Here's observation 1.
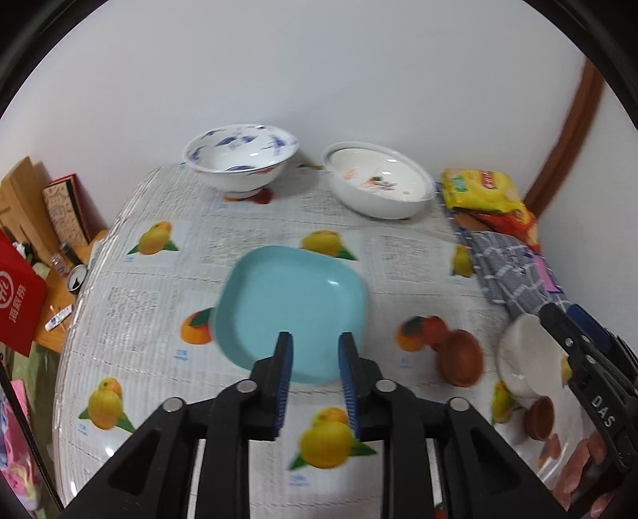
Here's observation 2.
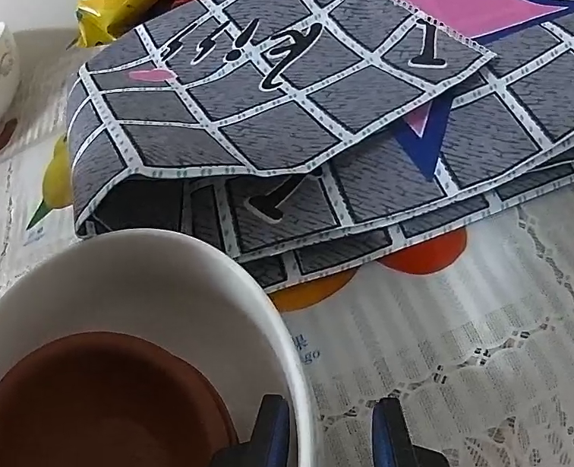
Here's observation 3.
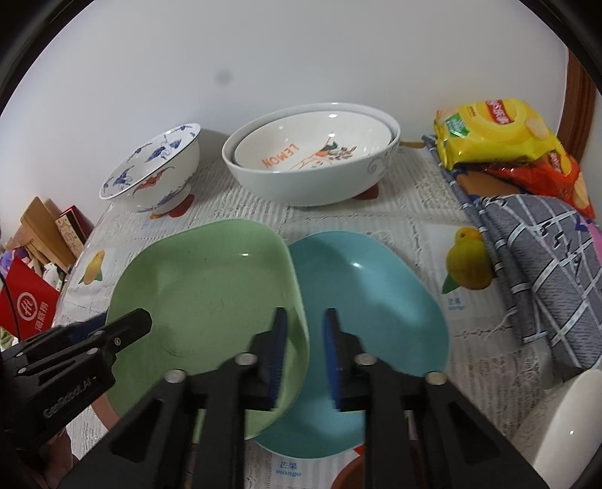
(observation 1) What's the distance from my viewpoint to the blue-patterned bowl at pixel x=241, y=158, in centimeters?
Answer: 39.8
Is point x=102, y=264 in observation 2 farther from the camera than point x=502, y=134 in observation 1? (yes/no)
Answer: no
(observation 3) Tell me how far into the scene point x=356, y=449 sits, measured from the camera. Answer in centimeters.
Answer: 10.6
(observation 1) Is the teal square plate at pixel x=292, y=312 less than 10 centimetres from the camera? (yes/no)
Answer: no
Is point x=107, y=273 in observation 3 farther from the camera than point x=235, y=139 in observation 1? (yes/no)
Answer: no
